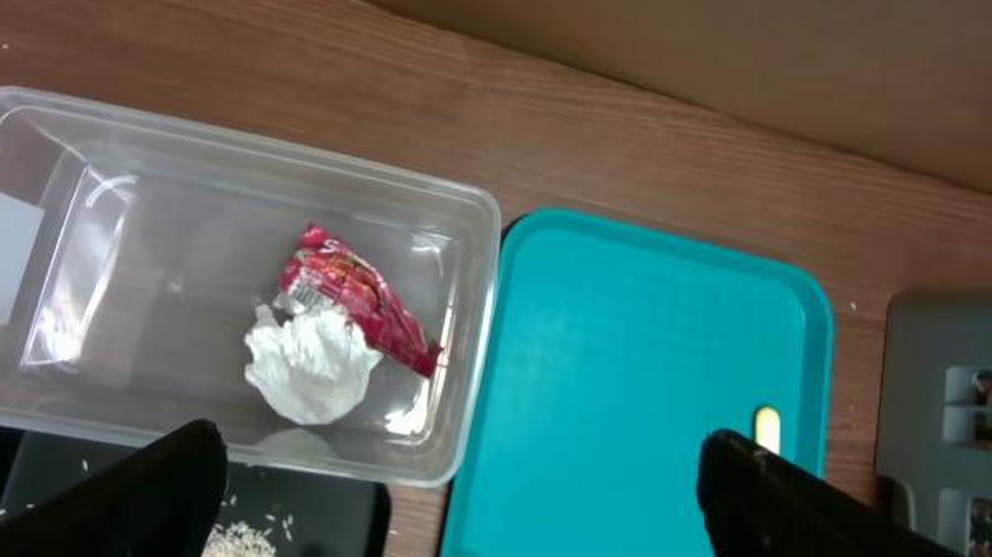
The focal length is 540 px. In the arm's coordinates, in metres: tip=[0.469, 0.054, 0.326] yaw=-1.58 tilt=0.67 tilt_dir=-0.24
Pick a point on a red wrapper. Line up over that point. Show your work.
Red wrapper: at (328, 276)
Where the gripper would land: (385, 384)
Gap right in the picture ≈ -0.046 m
Gap up in the picture ≈ 0.078 m
Picture right, in the arm's axes = (cos(yaw), sin(yaw)) = (cos(-1.58), sin(-1.58)) = (-0.009, -1.000)
Picture up, in the arm's axes = (-sin(yaw), cos(yaw)) = (1.000, -0.009)
Move = gap right × picture right + gap up × picture up = -0.046 × (-0.009, -1.000) + 0.078 × (1.000, -0.009) = (0.078, 0.045) m
Goal = tip + move = (0.469, 0.054) + (0.078, 0.045) = (0.547, 0.099) m
Length of the move = √(0.078² + 0.045²) = 0.090 m
Already lined up (within 0.02 m)? 0.090 ≥ 0.02, so no
